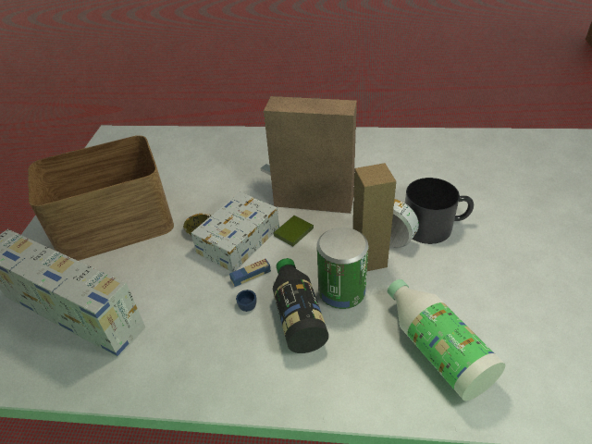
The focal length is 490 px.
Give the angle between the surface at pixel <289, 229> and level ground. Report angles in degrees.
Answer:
0 degrees.
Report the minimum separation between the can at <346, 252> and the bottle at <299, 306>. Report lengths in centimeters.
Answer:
1.1 cm.
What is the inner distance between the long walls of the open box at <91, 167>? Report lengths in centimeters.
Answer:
13.5 cm.
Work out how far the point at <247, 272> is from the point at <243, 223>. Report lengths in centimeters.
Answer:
9.0 cm.
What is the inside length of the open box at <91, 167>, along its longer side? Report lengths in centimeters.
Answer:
20.1 cm.
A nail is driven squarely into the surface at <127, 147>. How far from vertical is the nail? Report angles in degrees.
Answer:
90 degrees.
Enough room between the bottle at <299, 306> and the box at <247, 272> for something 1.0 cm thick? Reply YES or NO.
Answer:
YES.
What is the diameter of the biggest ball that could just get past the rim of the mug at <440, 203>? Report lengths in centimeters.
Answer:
8.4 cm.
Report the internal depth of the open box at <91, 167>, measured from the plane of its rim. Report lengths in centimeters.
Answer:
12.9 cm.
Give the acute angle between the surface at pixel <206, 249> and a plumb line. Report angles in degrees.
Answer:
0 degrees.
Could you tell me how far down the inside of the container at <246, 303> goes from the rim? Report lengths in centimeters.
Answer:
1.3 cm.
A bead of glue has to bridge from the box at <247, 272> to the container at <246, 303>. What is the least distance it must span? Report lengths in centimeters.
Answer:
2.7 cm.
